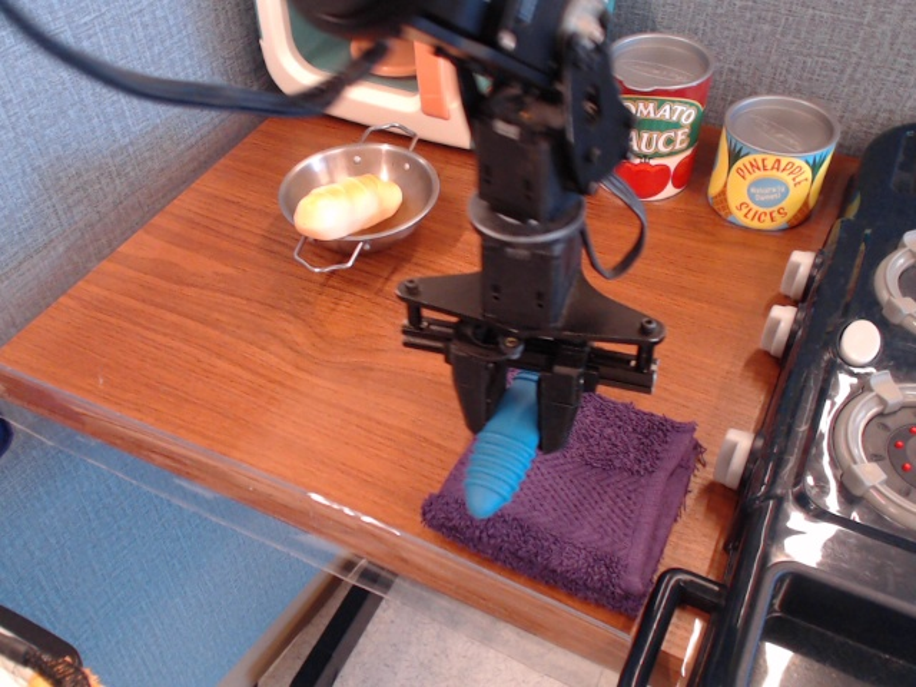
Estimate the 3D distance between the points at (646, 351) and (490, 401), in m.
0.071
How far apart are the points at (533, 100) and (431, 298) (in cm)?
8.7
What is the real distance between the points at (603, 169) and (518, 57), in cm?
6.4
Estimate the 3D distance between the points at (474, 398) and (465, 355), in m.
0.023
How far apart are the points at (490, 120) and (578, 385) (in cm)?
10.6
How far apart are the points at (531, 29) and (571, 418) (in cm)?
15.7
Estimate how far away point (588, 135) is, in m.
0.268
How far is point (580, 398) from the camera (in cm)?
33.0
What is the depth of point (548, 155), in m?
0.269
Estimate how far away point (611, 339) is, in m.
0.314
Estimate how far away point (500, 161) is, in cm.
27.9
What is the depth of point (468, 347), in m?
0.333
